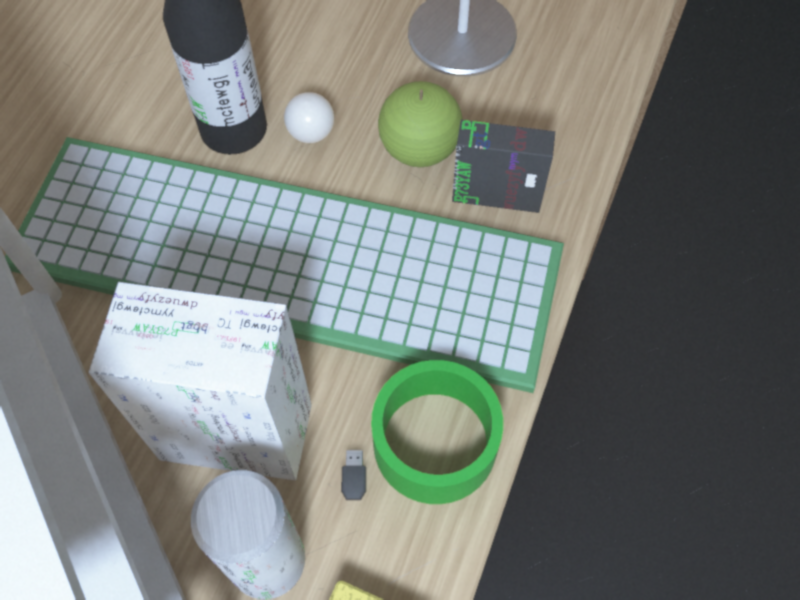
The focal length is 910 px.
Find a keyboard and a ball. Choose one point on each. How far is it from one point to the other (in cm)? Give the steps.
Keyboard: pixel (300, 258), depth ~ 72.4 cm
Ball: pixel (309, 117), depth ~ 76.1 cm
Gap across the image ~ 12.0 cm
Depth gap = 76.1 - 72.4 = 3.7 cm
Straight-line distance = sqrt(gap across the image**2 + depth gap**2) = sqrt(12.0**2 + 3.7**2) = 12.6 cm
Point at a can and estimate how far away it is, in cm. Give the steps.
Position in the image: (249, 534)
Edge pixels: (218, 565), (283, 503)
Apparent span = sqrt((283 - 218)**2 + (565 - 503)**2) = 90 px
Real span ~ 4.9 cm
Distance = focal length * real span / apparent span = 910 * 4.9 / 90 = 49.5 cm
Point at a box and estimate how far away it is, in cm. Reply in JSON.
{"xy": [206, 378], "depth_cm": 51.4}
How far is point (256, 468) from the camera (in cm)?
64.6
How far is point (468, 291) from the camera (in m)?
0.714
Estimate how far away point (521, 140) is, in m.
0.697
